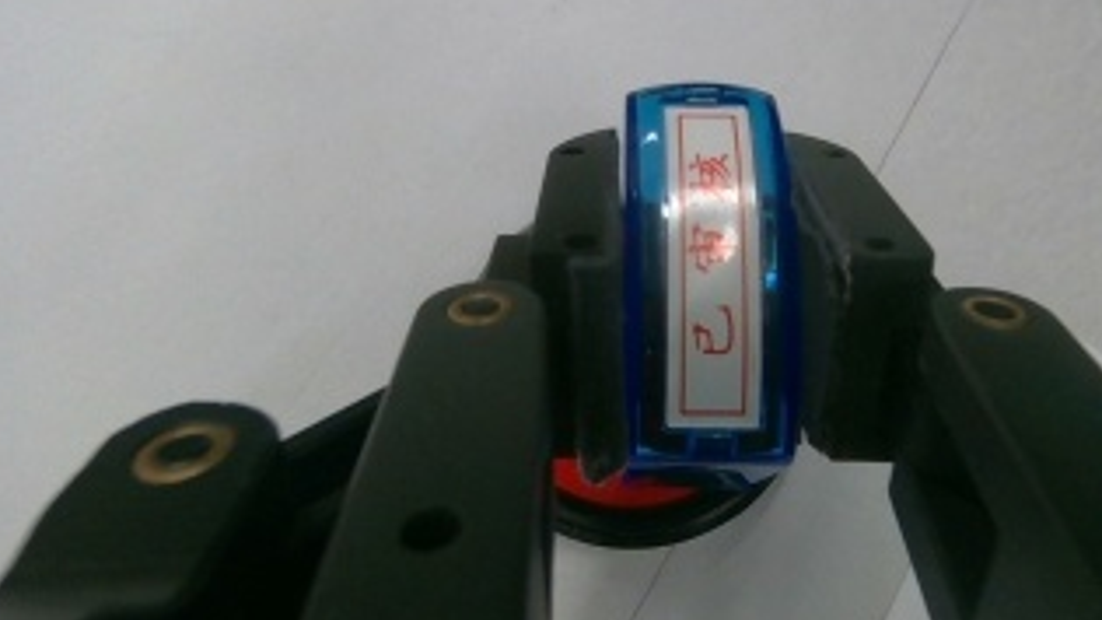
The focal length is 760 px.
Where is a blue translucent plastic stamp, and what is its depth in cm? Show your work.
Location: (708, 187)
Edge pixels: (708, 85), (714, 477)
Size in the image = √((714 - 708)² + (477 - 85)²) = 392 px
True size ≈ 5.4 cm
Depth = focal length · true size / size in the image = 760 · 5.4 / 392 = 10.5 cm
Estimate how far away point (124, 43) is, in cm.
17.8
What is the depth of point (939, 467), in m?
0.080
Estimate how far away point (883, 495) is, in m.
0.151
